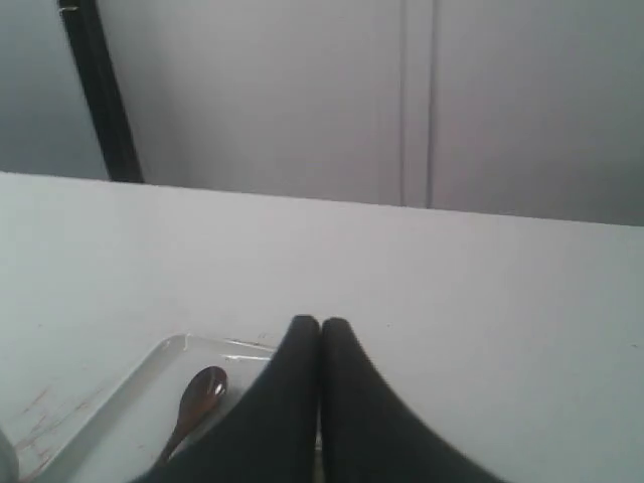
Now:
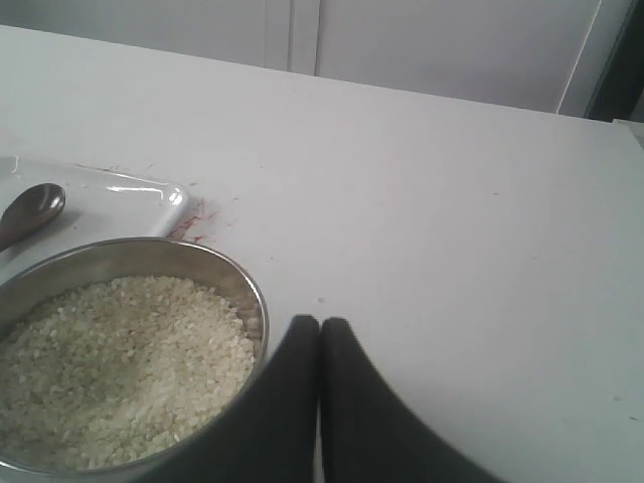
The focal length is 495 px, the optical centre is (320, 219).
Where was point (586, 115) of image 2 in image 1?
out of view
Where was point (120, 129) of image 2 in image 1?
[263, 294]
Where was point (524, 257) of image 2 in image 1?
out of view
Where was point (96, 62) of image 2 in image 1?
[238, 222]
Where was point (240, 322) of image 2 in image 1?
out of view
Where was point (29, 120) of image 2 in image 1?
[191, 291]
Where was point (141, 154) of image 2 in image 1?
[283, 321]
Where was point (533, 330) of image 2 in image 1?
out of view
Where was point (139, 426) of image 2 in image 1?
out of view
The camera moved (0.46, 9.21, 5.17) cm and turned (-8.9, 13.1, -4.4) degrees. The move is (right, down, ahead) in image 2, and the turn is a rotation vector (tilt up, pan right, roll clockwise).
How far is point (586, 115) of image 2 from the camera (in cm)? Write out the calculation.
Same point in image 1: out of view, so can't triangulate
Estimated depth ≈ 114.0 cm
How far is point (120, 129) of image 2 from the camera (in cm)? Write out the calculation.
Same point in image 1: (263, 294)
Lens distortion: small
With the camera's turn undone = (263, 294) rotated by (8.9, -13.1, 4.4) degrees = (141, 209)
Disparity in y = 209 − 129 = 80 px
Pixels from centre = 209 − 219 = -10 px
Depth = (focal length × move down − pixels from centre × move ahead) / disparity = (495 × 9.21 − (-10) × 5.17) / 80 = (4558.95 − (-51.7)) / 80 = 4610.65 / 80 = 57.6 cm
